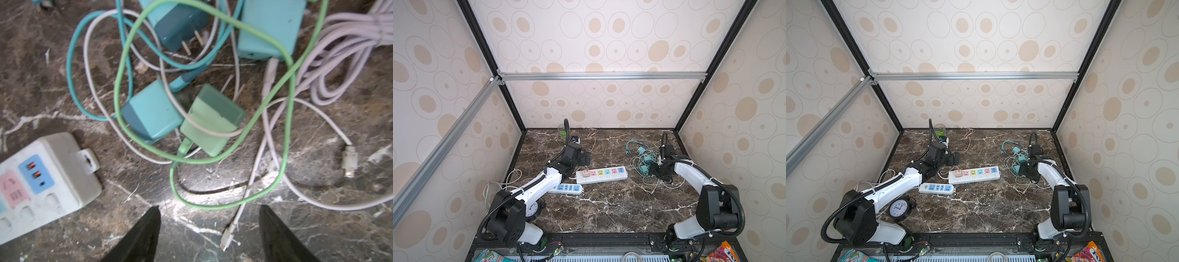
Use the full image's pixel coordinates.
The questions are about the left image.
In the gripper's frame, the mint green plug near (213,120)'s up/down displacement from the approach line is 42 millimeters up.
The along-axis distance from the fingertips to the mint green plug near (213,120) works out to 45 millimeters.
